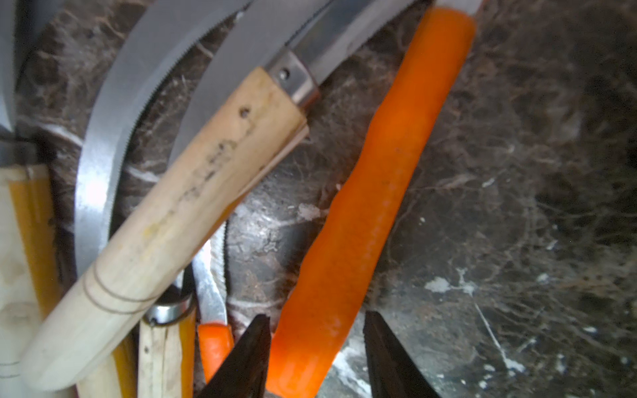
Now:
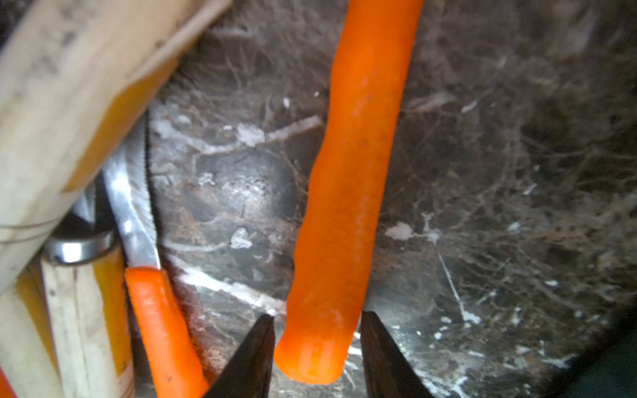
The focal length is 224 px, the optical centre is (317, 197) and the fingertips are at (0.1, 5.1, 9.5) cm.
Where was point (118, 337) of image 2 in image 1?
[187, 390]
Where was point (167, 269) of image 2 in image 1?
[231, 324]
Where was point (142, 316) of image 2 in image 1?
[209, 369]
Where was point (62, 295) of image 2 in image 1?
[154, 352]
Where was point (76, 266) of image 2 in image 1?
[167, 326]
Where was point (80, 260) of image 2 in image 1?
[170, 321]
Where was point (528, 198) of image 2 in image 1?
[551, 252]
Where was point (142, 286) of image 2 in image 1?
[212, 341]
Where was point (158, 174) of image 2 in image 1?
[232, 245]
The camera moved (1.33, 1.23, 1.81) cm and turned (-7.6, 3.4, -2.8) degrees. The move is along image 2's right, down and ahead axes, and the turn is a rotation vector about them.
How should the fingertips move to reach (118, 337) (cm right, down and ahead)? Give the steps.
Same point in image 1: (187, 390)
Lens distortion: small
Corrected for the turn = (187, 390) rotated by (7.6, -3.4, 2.8) degrees = (174, 343)
Parallax in x = 174 - 118 = 56 px
Pixels from centre = 174 - 317 = -143 px
Depth = (focal length · move right - pixels from centre · move ahead) / parallax = (224 · 1.33 - (-143) · 1.81) / 56 = (297.92 - (-258.83)) / 56 = 556.75 / 56 = 9.9 cm
Right of the camera ≈ -8.9 cm
Down from the camera ≈ 5.8 cm
From the fingertips = (right, down, depth) - fingertips = (-8.9, 5.8, 9.9) - (0.1, 5.1, 9.5) = (-9.0, 0.7, 0.4) cm
Between the fingers? no
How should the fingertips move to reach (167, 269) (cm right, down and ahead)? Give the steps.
Same point in image 1: (231, 324)
Lens distortion: small
Corrected for the turn = (231, 324) rotated by (7.6, -3.4, 2.8) degrees = (216, 285)
Parallax in x = 216 - 167 = 49 px
Pixels from centre = 216 - 317 = -101 px
Depth = (focal length · move right - pixels from centre · move ahead) / parallax = (224 · 1.33 - (-101) · 1.81) / 49 = (297.92 - (-182.81)) / 49 = 480.73 / 49 = 9.8 cm
Right of the camera ≈ -6.6 cm
Down from the camera ≈ 2.9 cm
From the fingertips = (right, down, depth) - fingertips = (-6.6, 2.9, 9.8) - (0.1, 5.1, 9.5) = (-6.7, -2.2, 0.3) cm
Between the fingers? no
